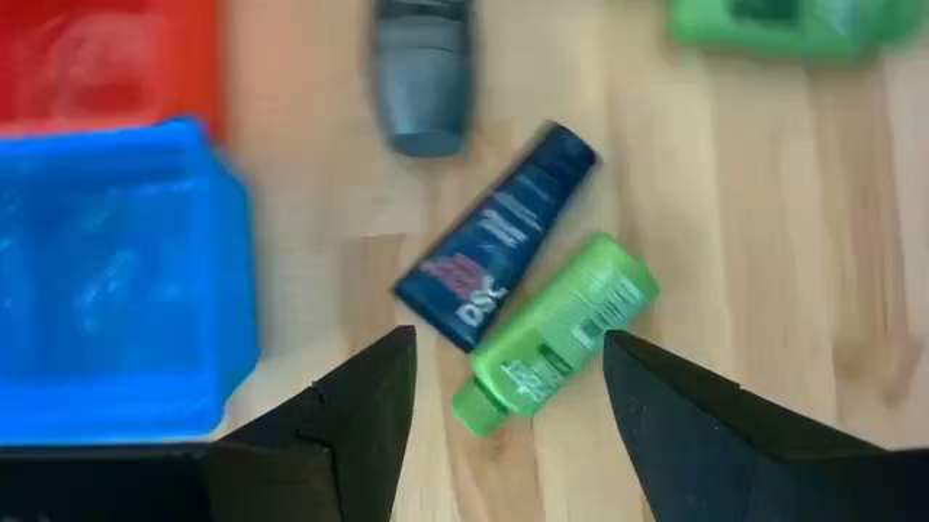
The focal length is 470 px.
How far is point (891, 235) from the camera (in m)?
0.220
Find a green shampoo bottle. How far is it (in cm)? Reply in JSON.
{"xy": [820, 29], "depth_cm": 20.1}
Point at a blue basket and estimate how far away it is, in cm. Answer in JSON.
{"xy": [131, 338], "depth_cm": 24.2}
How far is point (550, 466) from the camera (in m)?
0.227
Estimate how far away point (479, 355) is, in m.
0.208
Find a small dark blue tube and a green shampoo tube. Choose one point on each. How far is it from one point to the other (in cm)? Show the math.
Small dark blue tube: pixel (456, 287), depth ≈ 21.8 cm
Green shampoo tube: pixel (601, 290), depth ≈ 20.0 cm
Gap in the image plane ≈ 6.2 cm
Depth gap = 21.8 - 20.0 = 1.8 cm
Straight-line distance = sqrt(gap in the image plane^2 + depth gap^2) = sqrt(6.2^2 + 1.8^2) = 6.5 cm
